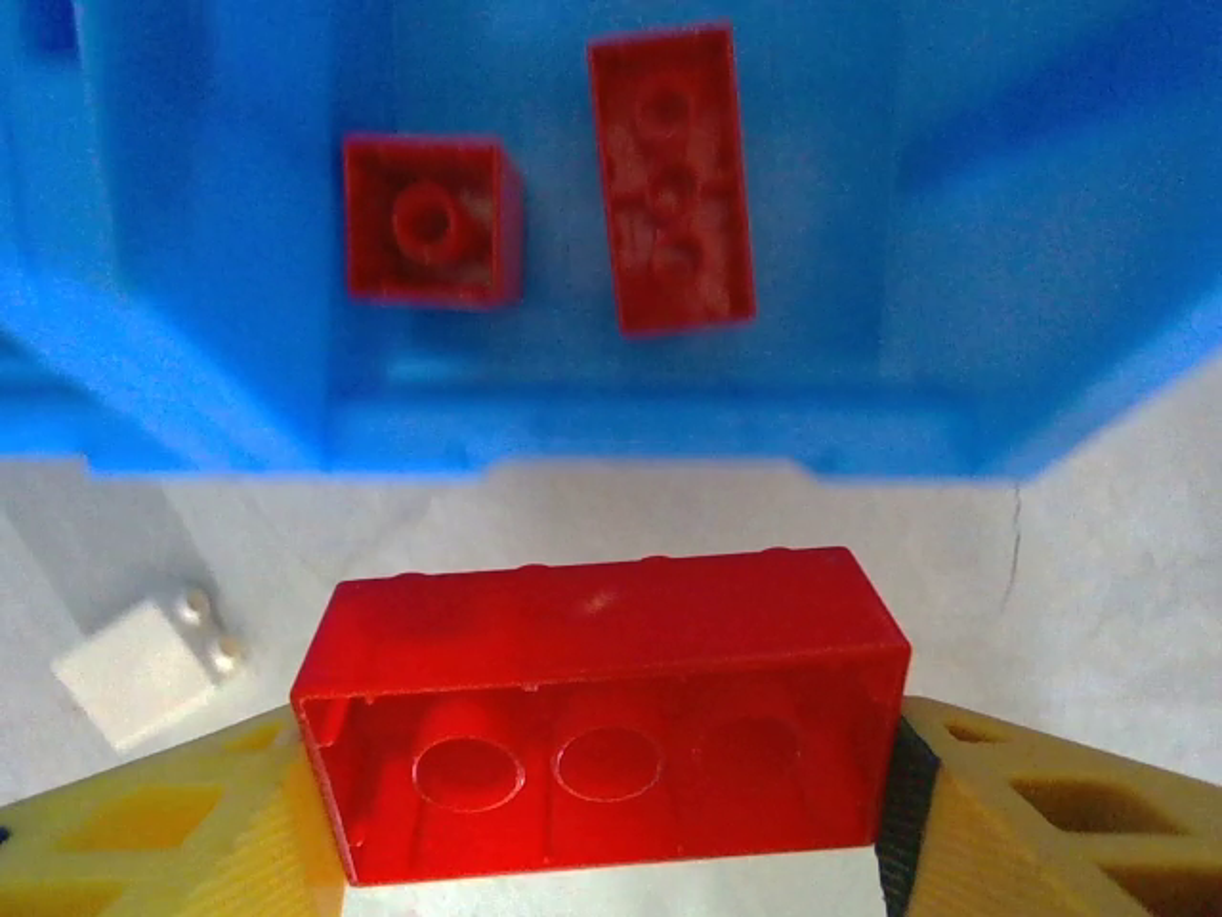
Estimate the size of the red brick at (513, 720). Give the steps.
True span ~ 6.5 cm
Edges: (301, 737), (901, 689)
Span in the image = sqrt((901 - 301)**2 + (737 - 689)**2) = 602 px
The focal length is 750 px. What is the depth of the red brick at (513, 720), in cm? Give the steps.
Depth = focal length * true span / span in the image = 750 * 6.5 / 602 = 8.1 cm
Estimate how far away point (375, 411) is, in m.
0.15
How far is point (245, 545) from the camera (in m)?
0.22
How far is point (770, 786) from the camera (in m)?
0.09
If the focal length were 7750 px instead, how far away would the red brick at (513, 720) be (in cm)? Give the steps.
Depth = focal length * true span / span in the image = 7750 * 6.5 / 602 = 83.7 cm
